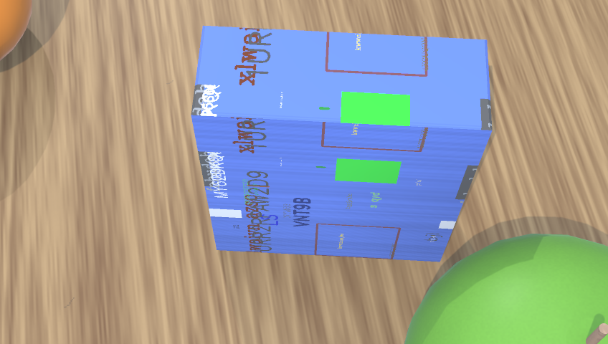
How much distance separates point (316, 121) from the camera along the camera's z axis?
8.67 inches

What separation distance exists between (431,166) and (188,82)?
0.126m

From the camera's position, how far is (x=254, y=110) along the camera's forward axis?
221mm

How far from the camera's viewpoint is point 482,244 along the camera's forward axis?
30.1 cm

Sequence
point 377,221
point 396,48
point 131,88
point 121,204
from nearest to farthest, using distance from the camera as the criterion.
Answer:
point 396,48, point 377,221, point 121,204, point 131,88

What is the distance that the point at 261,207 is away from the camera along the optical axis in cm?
26.6

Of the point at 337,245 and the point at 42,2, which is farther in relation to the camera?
the point at 42,2

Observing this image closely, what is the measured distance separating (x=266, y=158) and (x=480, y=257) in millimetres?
63

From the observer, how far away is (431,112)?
0.221 metres

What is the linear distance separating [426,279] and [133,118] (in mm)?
122

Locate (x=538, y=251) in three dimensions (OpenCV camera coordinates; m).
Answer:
(0.061, 0.021, 0.227)

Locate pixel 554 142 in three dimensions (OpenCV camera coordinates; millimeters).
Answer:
(92, -11, 320)

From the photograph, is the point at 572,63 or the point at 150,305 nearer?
the point at 150,305

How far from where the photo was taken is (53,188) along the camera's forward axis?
0.309 meters

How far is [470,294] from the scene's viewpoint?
0.224 m

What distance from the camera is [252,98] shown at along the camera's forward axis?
0.729 feet

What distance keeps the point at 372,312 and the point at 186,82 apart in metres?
0.113
